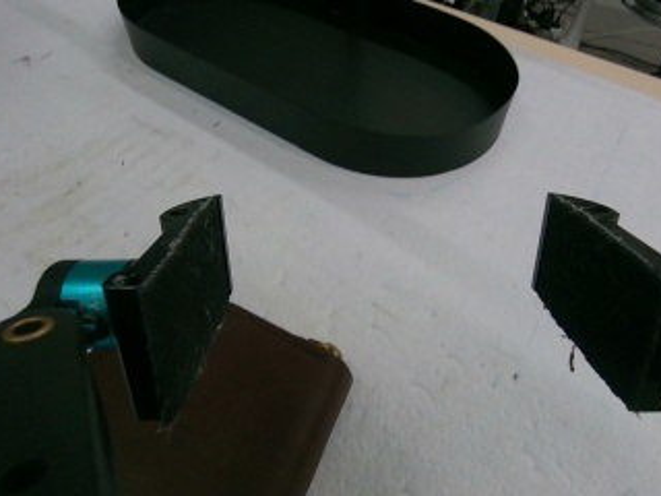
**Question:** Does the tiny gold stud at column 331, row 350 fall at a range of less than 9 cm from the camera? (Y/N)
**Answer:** N

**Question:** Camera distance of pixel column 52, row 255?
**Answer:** About 21.3 cm

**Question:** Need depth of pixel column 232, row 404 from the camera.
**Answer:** About 14.5 cm

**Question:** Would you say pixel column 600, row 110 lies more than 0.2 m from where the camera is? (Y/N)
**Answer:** Y

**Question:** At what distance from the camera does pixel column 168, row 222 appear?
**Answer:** About 9.6 cm

